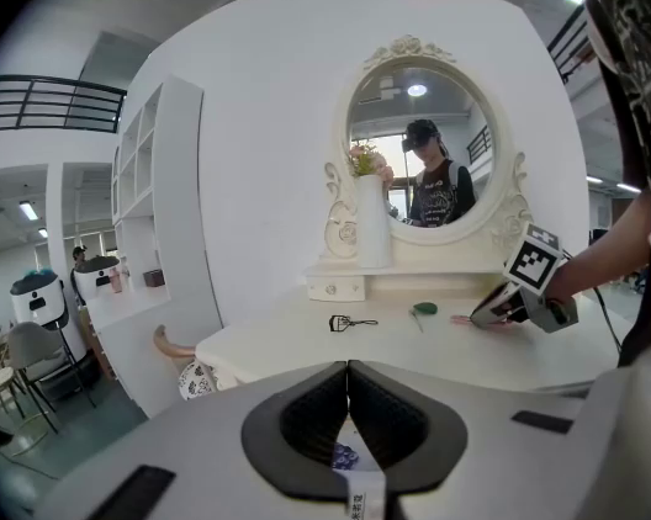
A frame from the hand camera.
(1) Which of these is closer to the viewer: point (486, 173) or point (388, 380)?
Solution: point (388, 380)
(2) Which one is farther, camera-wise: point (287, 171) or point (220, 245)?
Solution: point (220, 245)
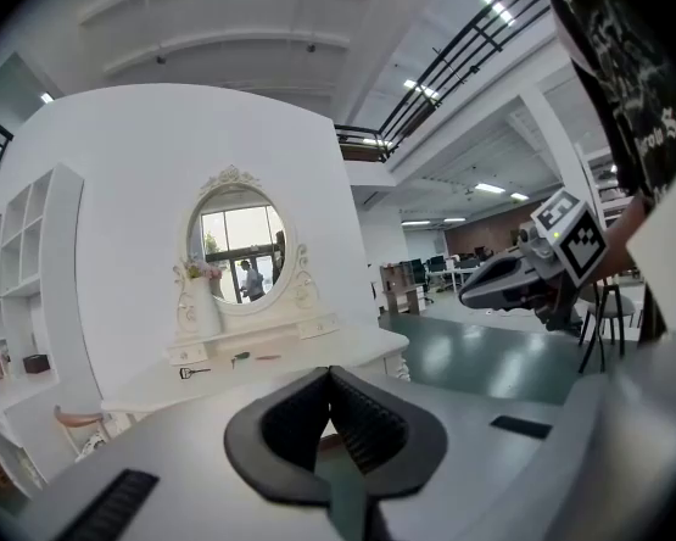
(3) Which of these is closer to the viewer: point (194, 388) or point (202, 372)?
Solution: point (194, 388)
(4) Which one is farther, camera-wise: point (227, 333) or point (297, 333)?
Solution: point (297, 333)
